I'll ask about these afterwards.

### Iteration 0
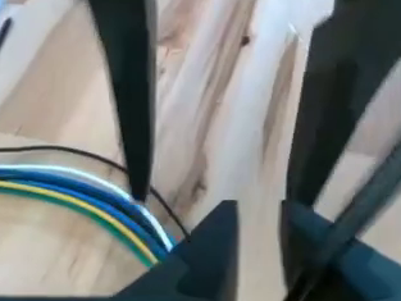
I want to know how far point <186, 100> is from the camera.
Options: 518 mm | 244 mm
244 mm
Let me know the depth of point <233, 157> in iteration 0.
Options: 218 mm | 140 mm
218 mm
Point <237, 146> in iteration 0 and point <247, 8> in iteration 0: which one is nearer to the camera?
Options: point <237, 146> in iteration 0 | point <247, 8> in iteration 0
point <237, 146> in iteration 0

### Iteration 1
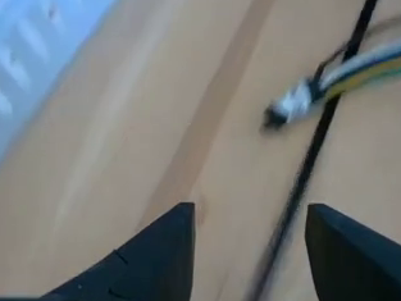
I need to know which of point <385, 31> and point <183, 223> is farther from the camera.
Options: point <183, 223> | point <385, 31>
point <385, 31>
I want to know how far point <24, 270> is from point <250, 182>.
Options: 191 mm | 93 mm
93 mm
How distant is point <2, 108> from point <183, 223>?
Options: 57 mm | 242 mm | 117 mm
117 mm
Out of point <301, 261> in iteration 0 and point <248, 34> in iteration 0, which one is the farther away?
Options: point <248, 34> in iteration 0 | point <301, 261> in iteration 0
point <248, 34> in iteration 0

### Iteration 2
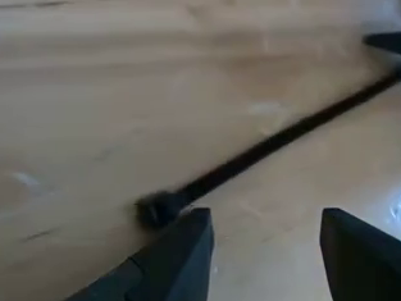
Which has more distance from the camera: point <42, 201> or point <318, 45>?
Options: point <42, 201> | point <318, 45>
point <318, 45>
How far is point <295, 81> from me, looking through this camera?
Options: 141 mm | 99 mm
141 mm
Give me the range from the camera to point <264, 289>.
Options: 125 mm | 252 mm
125 mm
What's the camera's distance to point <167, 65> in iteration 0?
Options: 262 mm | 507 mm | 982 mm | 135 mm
262 mm
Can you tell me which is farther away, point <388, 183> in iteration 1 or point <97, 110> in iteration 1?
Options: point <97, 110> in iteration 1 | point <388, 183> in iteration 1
point <97, 110> in iteration 1
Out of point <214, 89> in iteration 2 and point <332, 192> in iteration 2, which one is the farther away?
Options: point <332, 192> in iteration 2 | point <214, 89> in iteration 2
point <332, 192> in iteration 2
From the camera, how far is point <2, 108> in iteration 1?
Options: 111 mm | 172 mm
172 mm
